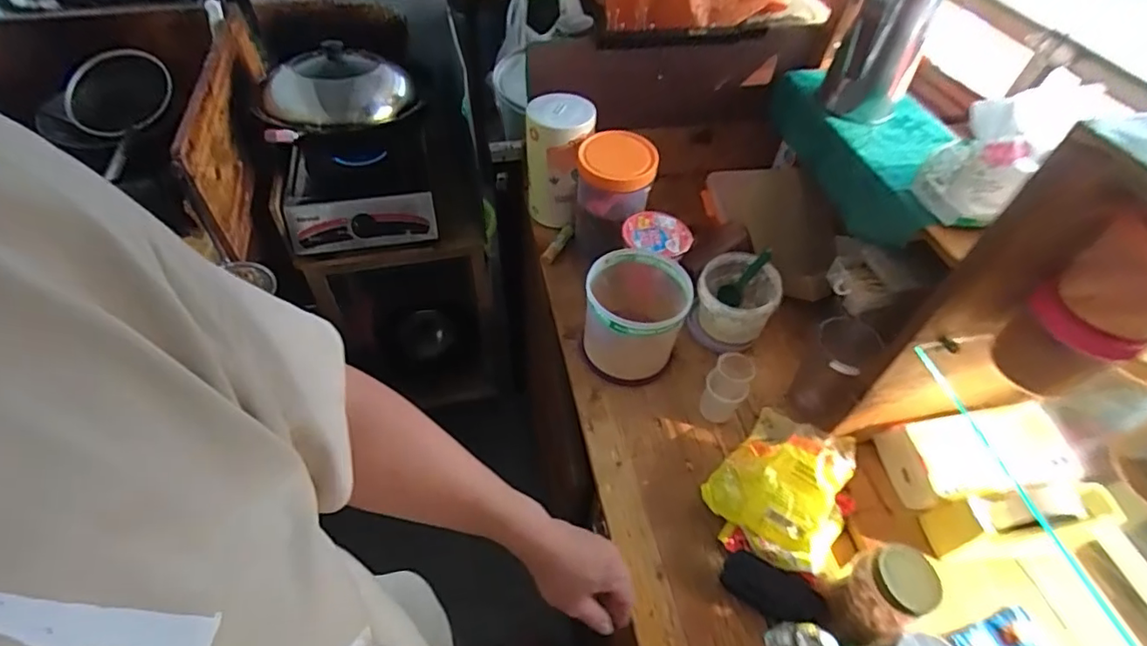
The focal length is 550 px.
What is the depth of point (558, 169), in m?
0.92
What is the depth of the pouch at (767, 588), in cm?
62.3
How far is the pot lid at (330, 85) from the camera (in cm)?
109.5
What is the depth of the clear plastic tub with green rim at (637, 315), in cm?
80.3
